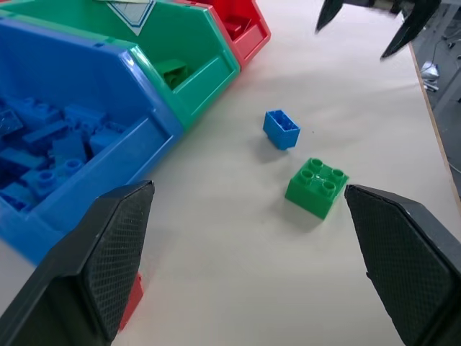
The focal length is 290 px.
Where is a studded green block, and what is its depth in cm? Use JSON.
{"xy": [317, 187], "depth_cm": 19.3}
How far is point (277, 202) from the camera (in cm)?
20.5
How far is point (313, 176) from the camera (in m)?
0.195
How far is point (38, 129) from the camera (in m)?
0.217
